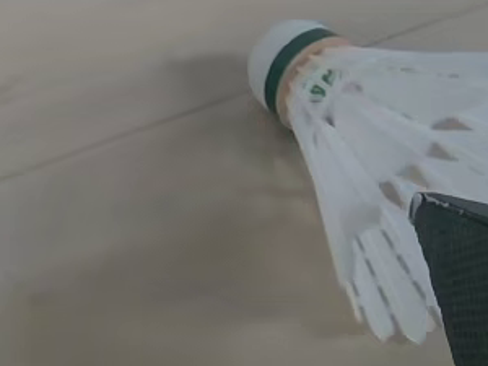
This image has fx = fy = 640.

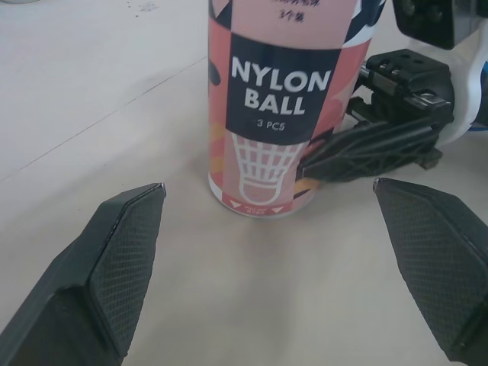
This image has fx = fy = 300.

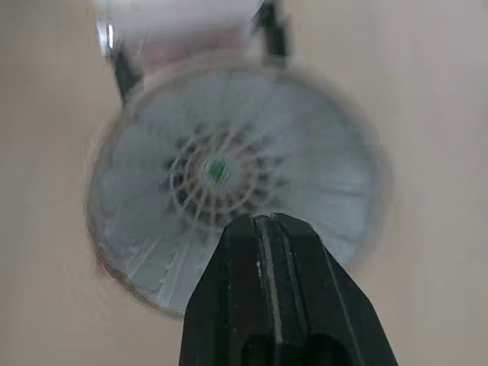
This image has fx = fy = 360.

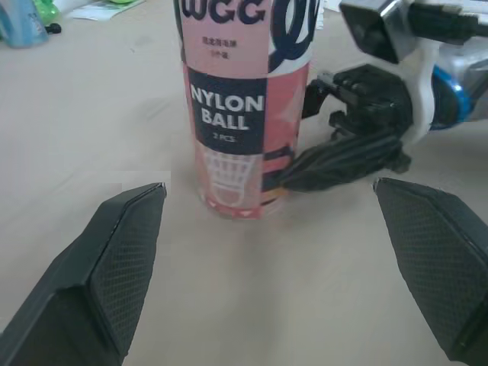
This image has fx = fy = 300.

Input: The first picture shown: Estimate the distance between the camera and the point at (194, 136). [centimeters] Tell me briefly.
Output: It's roughly 17.0 cm from the lens.
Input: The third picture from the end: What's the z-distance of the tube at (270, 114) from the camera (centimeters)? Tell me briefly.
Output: 12.0 cm or so.
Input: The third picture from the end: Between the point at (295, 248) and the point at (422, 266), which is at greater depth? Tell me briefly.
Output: The point at (295, 248), it's more distant.
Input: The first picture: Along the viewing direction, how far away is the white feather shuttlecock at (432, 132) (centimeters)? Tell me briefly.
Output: 15.9 cm or so.
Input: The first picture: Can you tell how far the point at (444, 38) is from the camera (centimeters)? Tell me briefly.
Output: Somewhere near 22.1 cm.
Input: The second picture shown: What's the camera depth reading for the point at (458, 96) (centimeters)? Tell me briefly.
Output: 16.3 cm from the camera.
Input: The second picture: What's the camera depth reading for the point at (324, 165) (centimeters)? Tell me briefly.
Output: It's about 14.0 cm away.
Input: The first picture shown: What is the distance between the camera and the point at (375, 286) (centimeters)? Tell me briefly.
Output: The point at (375, 286) sits about 13.2 cm away.
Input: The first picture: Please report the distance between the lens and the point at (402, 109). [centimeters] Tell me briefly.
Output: 15.9 cm, roughly.
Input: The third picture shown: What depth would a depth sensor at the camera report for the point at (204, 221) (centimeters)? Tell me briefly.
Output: The depth is 12.9 cm.
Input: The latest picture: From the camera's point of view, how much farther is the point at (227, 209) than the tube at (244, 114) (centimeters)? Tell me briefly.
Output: The point at (227, 209) is 4.7 cm farther back.
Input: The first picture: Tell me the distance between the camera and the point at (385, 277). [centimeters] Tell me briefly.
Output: The camera is 13.1 cm from the point at (385, 277).
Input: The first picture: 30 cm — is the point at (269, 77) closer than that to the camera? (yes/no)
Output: Yes
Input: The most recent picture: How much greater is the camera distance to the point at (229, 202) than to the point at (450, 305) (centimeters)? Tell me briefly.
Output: I'd say 12.4 cm.
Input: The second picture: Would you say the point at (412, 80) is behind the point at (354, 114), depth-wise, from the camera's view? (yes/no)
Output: No
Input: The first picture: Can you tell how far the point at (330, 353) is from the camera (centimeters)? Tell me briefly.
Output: Estimated at 13.4 cm.
